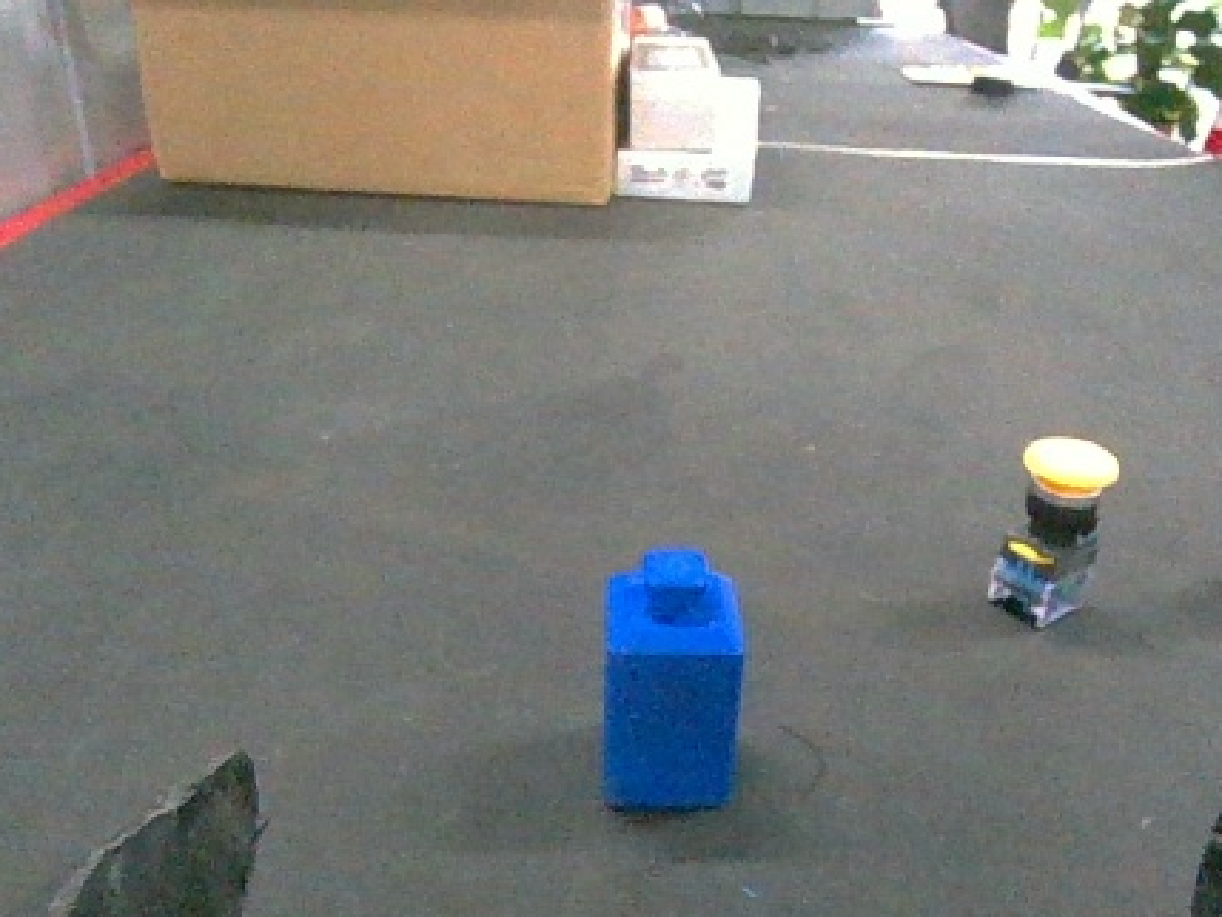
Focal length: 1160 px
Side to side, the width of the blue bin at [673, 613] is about 2 in.
